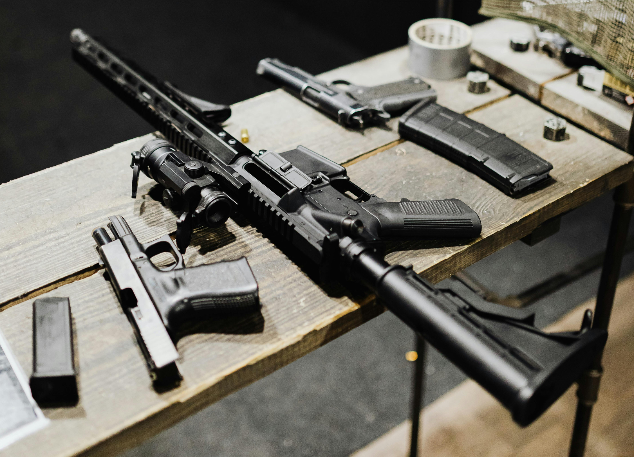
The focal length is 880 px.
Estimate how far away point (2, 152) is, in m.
1.299
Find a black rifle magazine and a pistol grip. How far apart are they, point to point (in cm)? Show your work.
Black rifle magazine: at (474, 148), depth ~ 89.5 cm
Pistol grip: at (427, 218), depth ~ 80.1 cm
Difference in the image plane ~ 9.5 cm
Depth difference = 89.5 - 80.1 = 9.4 cm
Total distance = sqrt(difference in the image plane**2 + depth difference**2) = sqrt(9.5**2 + 9.4**2) = 13.4 cm
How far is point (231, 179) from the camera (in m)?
0.823
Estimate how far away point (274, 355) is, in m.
0.724
